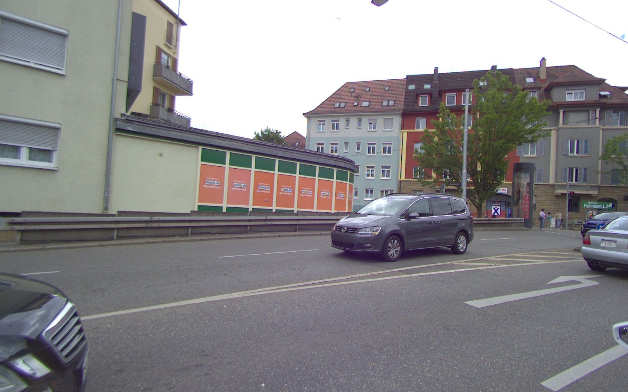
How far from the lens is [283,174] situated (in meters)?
15.1

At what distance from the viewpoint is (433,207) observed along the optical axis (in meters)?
10.2

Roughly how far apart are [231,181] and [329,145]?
35767 mm

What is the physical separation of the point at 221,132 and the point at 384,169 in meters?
35.2

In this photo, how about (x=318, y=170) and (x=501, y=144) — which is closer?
(x=318, y=170)

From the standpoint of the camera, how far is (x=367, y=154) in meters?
46.2

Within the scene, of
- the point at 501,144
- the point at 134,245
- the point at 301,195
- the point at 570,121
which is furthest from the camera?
the point at 570,121

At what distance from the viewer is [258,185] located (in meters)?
14.3

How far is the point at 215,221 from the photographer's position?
37.0 ft

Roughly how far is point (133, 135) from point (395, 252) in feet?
31.9

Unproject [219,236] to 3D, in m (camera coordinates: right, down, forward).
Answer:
(-3.27, 1.22, 10.85)

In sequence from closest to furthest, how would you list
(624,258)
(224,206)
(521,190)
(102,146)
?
(624,258) < (102,146) < (224,206) < (521,190)

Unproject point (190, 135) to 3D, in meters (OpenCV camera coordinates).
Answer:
(-4.84, -2.33, 12.39)

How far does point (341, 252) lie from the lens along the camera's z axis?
28.3ft

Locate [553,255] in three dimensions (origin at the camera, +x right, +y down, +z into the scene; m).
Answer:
(6.71, 1.57, 9.10)

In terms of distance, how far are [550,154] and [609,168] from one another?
6.17 meters

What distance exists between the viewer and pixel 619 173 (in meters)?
33.6

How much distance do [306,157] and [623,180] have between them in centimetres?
3461

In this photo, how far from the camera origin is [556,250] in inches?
397

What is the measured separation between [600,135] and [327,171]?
39.7 meters

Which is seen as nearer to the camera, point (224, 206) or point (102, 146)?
point (102, 146)

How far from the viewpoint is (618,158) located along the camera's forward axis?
3372 centimetres

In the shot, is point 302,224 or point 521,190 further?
point 521,190
